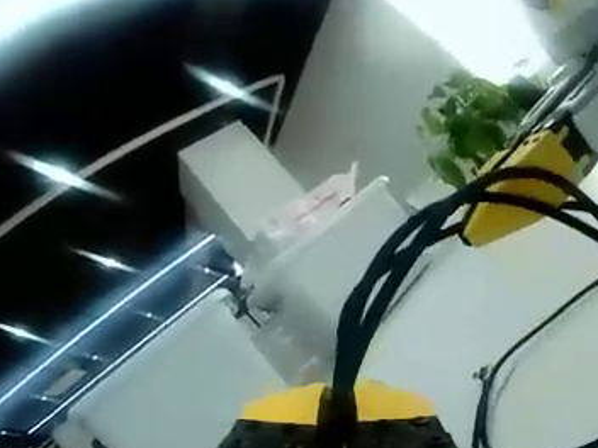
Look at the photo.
<question>From where this photo was taken, how far away is pixel x=124, y=347?</question>
<answer>Roughly 16.1 ft.</answer>
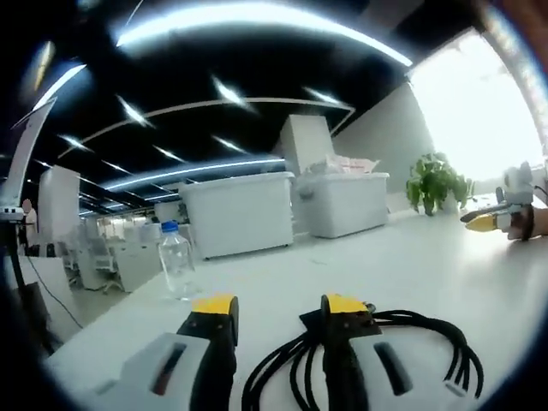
<question>From where this photo was taken, how far away is pixel x=239, y=151?</question>
<answer>Roughly 14.3 ft.</answer>
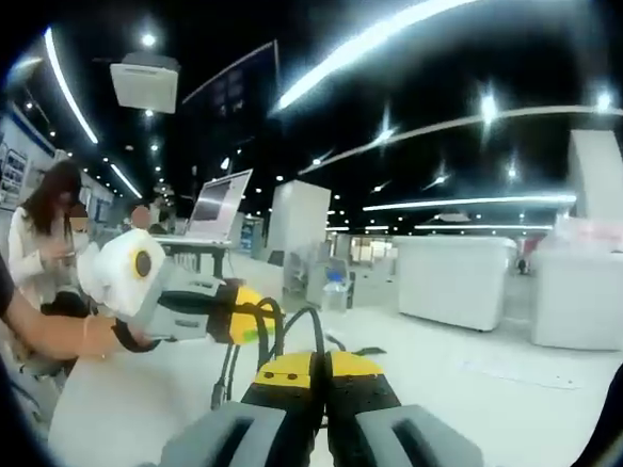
<question>From where this photo was taken, how far away is pixel x=416, y=83?</question>
<answer>Roughly 6.6 ft.</answer>
